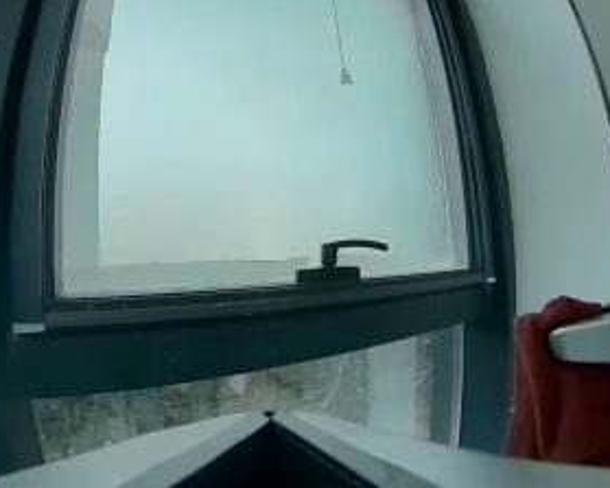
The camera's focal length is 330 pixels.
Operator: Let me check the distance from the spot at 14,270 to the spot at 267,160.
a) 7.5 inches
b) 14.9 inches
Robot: b
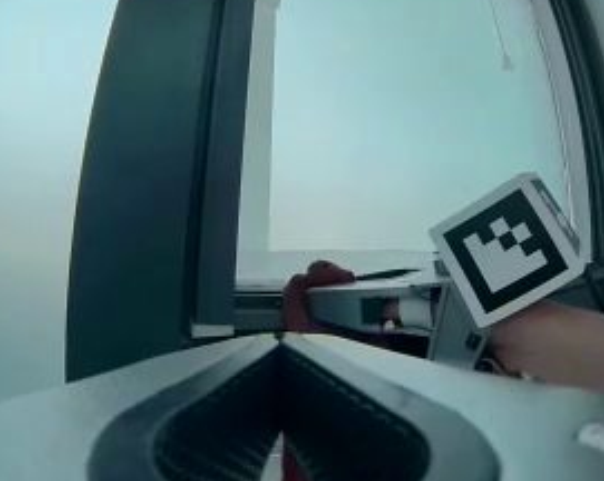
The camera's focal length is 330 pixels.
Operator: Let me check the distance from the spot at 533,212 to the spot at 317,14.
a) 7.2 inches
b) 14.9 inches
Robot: b
